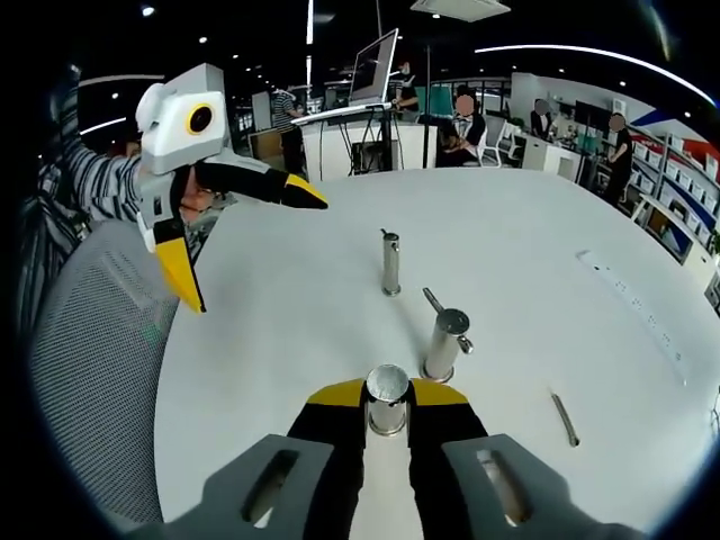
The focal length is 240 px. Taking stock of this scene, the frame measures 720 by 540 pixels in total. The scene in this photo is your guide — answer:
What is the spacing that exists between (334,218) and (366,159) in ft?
7.809

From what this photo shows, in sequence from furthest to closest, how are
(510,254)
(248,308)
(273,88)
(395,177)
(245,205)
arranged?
(273,88), (395,177), (245,205), (510,254), (248,308)

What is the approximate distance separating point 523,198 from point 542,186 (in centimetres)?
21.1

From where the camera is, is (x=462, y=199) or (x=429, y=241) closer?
(x=429, y=241)

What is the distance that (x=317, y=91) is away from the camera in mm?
3443

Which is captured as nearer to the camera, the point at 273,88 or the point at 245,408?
the point at 245,408

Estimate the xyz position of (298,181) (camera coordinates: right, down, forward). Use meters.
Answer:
(-0.073, -0.090, 0.207)

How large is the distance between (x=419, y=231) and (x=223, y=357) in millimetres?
287

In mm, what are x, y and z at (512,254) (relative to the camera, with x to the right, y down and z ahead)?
(184, -27, 279)

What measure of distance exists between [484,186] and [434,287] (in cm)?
38.6

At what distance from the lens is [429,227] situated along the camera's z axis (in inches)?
13.18

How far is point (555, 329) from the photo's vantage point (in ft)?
0.604

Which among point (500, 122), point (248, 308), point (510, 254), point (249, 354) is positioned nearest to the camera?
point (249, 354)

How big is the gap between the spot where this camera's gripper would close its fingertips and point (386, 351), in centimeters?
6.0

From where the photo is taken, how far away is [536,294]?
0.223 metres

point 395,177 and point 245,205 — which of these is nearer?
point 245,205

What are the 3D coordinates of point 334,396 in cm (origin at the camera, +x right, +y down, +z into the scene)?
(-1.7, 5.1, 9.0)

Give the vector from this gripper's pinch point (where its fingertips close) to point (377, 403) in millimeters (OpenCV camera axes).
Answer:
(-3, -1, -25)

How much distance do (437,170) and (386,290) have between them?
479 mm

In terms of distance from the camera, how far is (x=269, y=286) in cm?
25.1

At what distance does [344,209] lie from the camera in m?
0.390

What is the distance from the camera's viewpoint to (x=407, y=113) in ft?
7.303

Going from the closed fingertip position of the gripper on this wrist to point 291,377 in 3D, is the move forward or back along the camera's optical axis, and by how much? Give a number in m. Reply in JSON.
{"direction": "forward", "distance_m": 0.042}

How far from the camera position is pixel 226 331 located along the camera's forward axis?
7.88 inches

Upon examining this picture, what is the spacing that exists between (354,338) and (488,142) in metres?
2.645

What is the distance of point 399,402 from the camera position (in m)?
0.100

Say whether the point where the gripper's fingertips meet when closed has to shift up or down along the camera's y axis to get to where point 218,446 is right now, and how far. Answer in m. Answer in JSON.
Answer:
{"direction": "down", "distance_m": 0.067}
